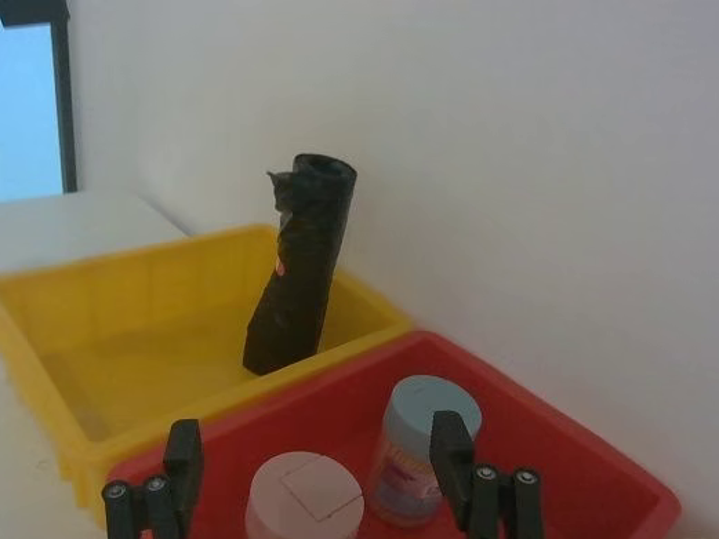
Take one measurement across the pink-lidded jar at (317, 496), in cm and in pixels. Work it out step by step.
Actual size ≈ 4.7 cm
Endpoints: (249, 503), (360, 493)
Size in pixels = √((360 - 249)² + (503 - 493)²) = 111 px
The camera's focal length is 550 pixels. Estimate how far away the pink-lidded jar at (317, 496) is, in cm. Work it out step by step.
Distance = focal length × actual size / size in pixels = 550 × 4.7 / 111 = 23.3 cm
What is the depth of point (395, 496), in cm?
30.3
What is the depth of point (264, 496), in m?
0.223
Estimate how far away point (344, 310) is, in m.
0.418
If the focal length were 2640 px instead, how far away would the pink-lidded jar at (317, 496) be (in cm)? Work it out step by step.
Distance = focal length × actual size / size in pixels = 2640 × 4.7 / 111 = 111.8 cm
